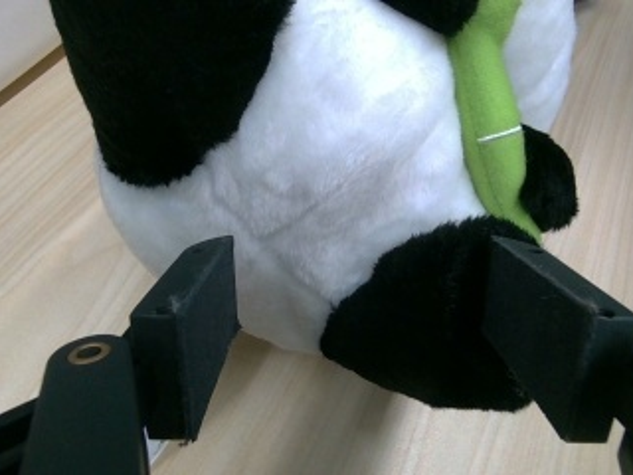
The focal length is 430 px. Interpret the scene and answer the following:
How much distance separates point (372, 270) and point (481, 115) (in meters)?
0.052

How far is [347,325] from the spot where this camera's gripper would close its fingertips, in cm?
1.8

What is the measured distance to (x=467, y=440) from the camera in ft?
0.556

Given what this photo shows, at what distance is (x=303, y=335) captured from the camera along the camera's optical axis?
0.432ft

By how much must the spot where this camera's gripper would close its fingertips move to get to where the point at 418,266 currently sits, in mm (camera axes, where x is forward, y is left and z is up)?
(-4, -15, 0)

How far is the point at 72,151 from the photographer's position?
0.725ft

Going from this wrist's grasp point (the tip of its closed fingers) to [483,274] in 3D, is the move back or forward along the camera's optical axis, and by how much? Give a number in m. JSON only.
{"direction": "back", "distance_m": 0.020}

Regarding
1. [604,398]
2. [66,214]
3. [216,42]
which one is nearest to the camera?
[604,398]

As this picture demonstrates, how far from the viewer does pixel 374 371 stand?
0.120 metres

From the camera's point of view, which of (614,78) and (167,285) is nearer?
(167,285)

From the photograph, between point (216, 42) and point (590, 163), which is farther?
point (590, 163)

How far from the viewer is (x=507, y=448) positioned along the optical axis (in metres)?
0.169

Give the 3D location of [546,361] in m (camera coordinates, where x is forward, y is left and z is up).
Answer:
(0.071, -0.039, -0.021)

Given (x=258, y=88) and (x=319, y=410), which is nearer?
(x=258, y=88)

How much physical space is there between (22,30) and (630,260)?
1.086 ft

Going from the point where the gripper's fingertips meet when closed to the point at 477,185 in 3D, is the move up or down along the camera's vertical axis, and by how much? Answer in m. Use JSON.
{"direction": "up", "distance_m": 0.023}

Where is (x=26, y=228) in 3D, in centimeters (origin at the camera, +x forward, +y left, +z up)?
(20.0, 13.5, 0.4)

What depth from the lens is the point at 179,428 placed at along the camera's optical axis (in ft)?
0.240

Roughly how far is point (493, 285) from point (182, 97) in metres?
0.080

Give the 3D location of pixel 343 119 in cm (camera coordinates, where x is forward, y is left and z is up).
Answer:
(10.3, -0.6, 2.8)

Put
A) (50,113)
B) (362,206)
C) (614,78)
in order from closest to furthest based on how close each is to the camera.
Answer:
(362,206) < (50,113) < (614,78)

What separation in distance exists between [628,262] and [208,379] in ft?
0.728

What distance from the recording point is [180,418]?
73 millimetres

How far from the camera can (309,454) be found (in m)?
0.164

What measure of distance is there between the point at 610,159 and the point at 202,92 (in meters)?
0.247

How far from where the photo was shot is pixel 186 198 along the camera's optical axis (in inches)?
4.66
